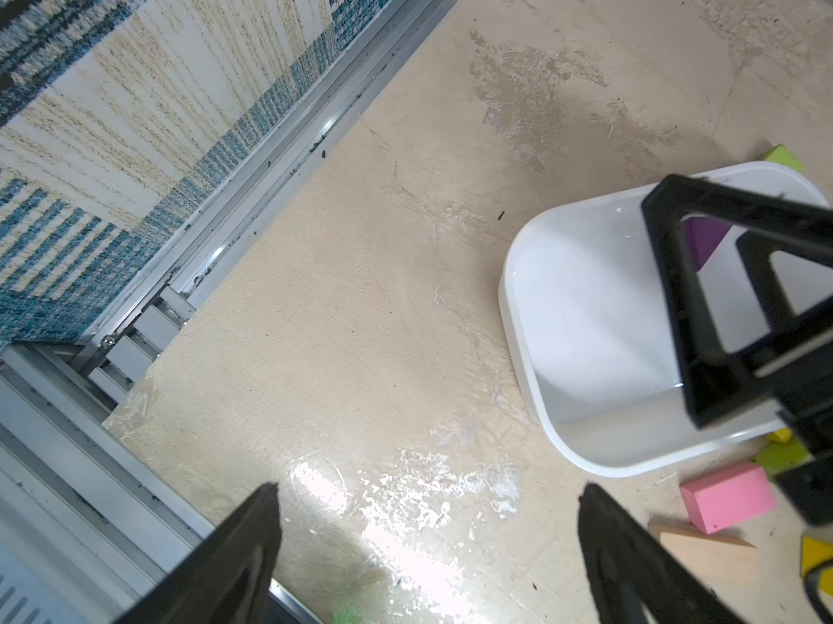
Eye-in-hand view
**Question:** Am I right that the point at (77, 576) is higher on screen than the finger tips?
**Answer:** No.

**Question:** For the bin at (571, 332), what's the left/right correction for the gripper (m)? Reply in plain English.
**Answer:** The horizontal offset in the image from the tool tip to the bin at (571, 332) is 0.113 m to the right.

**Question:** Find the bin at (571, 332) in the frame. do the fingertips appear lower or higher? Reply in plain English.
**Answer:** In the frame, the fingertips appear lower than the bin at (571, 332).

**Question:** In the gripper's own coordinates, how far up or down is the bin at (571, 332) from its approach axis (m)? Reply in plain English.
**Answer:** In the gripper's frame, the vertical correction needed to align with the bin at (571, 332) is 0.063 m down.

